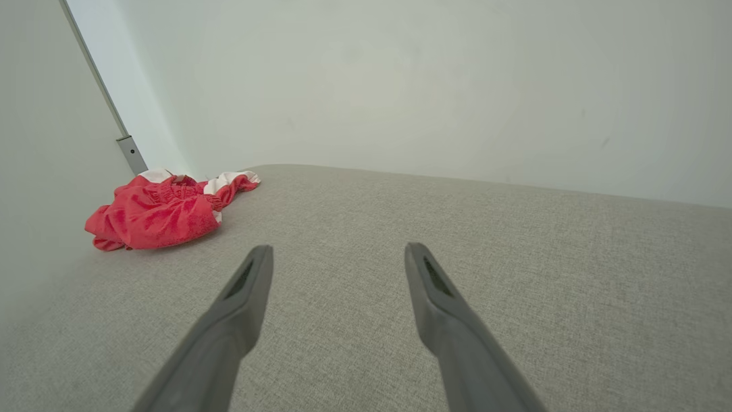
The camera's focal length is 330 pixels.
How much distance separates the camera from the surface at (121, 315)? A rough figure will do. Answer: Roughly 26 cm.
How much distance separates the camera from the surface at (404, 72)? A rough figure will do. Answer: Roughly 58 cm.
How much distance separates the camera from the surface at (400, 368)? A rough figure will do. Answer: Roughly 17 cm.
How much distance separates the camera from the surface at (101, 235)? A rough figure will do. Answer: Roughly 36 cm.
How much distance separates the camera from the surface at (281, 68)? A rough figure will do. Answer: Roughly 71 cm.
